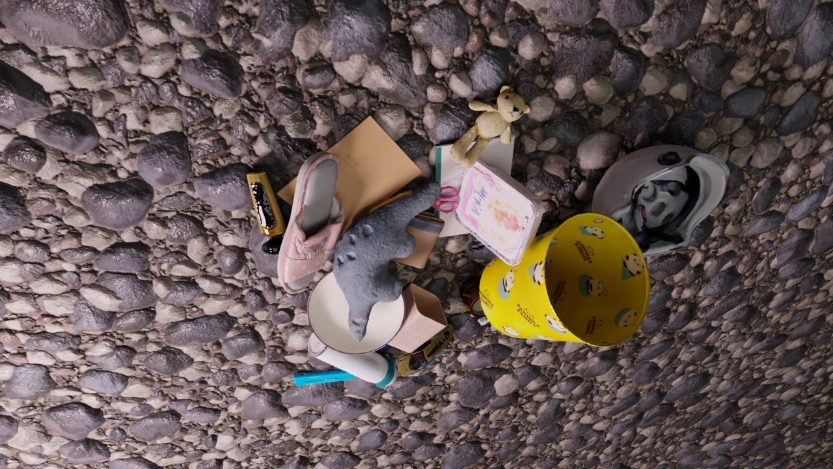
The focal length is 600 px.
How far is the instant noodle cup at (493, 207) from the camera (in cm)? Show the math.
Edge pixels: (460, 184), (533, 239)
True span across the line of sight ≈ 16.3 cm
Span in pixels = √((533 - 460)² + (239 - 184)²) = 91 px
Depth = focal length · true span / span in pixels = 600 · 16.3 / 91 = 107.5 cm
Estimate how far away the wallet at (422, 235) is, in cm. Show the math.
Edge pixels: (430, 212), (408, 266)
True span across the line of sight ≈ 11.0 cm
Span in pixels = √((430 - 408)² + (266 - 212)²) = 58 px
Depth = focal length · true span / span in pixels = 600 · 11.0 / 58 = 113.8 cm
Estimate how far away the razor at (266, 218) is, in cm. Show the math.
Edge pixels: (259, 172), (277, 254)
True span across the line of sight ≈ 14.2 cm
Span in pixels = √((277 - 259)² + (254 - 172)²) = 84 px
Depth = focal length · true span / span in pixels = 600 · 14.2 / 84 = 101.4 cm
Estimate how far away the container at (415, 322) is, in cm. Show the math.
Edge pixels: (427, 290), (407, 353)
True span across the line of sight ≈ 13.6 cm
Span in pixels = √((427 - 407)² + (353 - 290)²) = 66 px
Depth = focal length · true span / span in pixels = 600 · 13.6 / 66 = 123.6 cm
